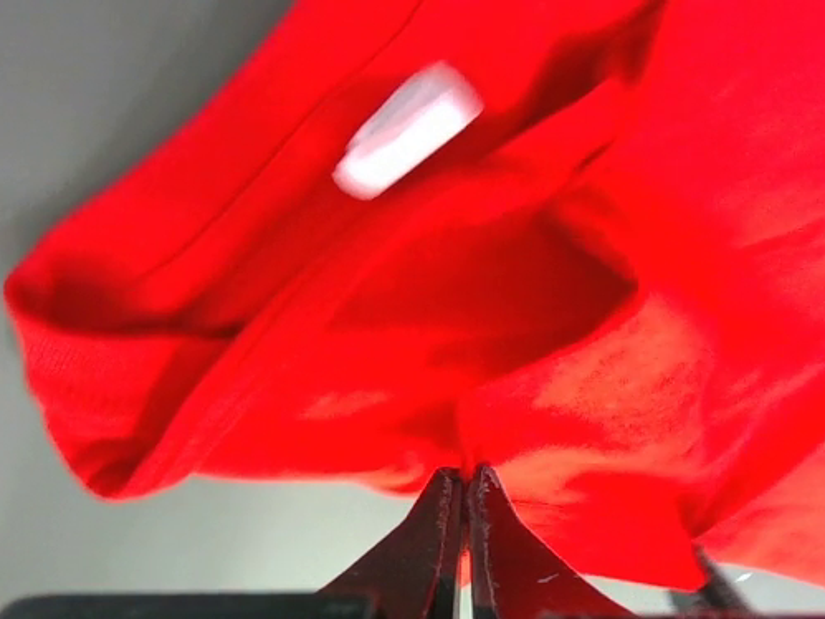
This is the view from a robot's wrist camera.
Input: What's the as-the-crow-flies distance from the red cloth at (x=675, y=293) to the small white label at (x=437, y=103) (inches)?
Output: That's roughly 3.2 inches.
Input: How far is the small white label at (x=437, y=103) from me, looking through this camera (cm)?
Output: The depth is 11.7 centimeters.
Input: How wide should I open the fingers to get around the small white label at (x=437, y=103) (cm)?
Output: Around 1.3 centimeters across.
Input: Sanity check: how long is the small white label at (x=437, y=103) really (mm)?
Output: It's about 30 millimeters long.
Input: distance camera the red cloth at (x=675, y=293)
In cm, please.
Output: Roughly 16.6 centimeters.
